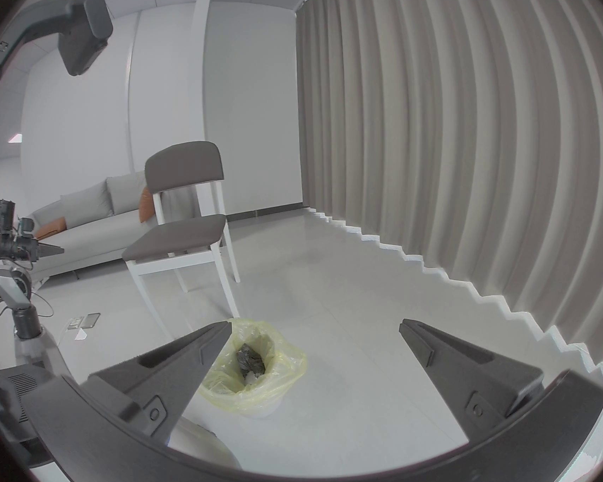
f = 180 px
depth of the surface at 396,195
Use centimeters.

117.3 cm

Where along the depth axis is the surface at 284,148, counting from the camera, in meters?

2.212 m

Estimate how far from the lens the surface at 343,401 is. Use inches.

17.9 in

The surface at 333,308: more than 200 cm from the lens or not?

no

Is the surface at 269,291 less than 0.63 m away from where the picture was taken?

no

